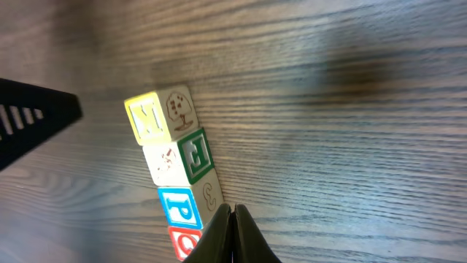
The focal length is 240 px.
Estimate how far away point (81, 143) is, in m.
0.239
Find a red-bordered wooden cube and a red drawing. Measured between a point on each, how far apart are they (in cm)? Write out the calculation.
Red-bordered wooden cube: at (185, 237), depth ≈ 16.2 cm
Red drawing: at (179, 107), depth ≈ 14.8 cm
Offset in the image plane ≈ 8.8 cm
Depth offset = 16.2 - 14.8 = 1.4 cm
Straight-line distance = √(offset in the image plane² + depth offset²) = √(8.8² + 1.4²) = 8.9 cm
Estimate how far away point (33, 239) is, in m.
0.390
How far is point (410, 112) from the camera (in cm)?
10.8
